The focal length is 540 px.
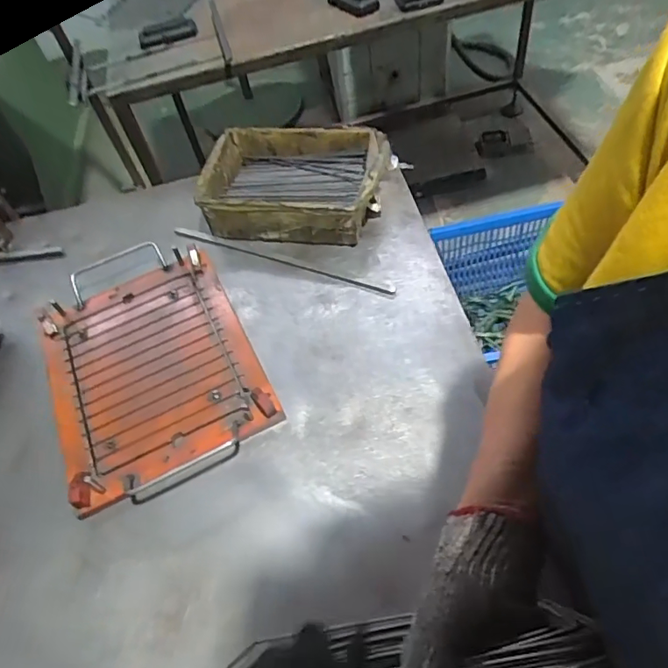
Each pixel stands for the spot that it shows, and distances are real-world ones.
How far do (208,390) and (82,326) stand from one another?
22.7cm

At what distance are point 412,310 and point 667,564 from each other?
0.50m

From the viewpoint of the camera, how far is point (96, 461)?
24.00 inches

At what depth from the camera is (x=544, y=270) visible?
0.34 metres

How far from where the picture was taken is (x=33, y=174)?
1.96 metres

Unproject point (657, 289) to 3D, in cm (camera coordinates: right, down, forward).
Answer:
(12.7, -1.7, 21.1)

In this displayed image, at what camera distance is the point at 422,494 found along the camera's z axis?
0.55 m

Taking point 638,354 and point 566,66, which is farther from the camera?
point 566,66

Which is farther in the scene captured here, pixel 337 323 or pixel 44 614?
pixel 337 323

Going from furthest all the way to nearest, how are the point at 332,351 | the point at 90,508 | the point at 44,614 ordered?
the point at 332,351 → the point at 90,508 → the point at 44,614

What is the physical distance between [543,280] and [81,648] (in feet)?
1.73

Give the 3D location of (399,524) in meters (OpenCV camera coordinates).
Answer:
(0.066, 0.192, 0.537)

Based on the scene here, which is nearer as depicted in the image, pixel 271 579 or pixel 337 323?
pixel 271 579

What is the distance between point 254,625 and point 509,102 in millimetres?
1981

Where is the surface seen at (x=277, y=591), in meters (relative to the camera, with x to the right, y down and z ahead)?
(-0.055, 0.250, 0.518)

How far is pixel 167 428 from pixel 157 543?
13.1 cm

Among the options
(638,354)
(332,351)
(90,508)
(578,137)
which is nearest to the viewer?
(638,354)

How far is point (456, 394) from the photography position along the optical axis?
0.62m

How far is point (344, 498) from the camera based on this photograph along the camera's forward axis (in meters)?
0.56

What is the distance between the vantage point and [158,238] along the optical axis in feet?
2.77

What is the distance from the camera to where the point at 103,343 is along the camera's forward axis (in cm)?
72.3

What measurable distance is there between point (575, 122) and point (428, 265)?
1.60 meters

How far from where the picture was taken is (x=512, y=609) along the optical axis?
31.2 centimetres
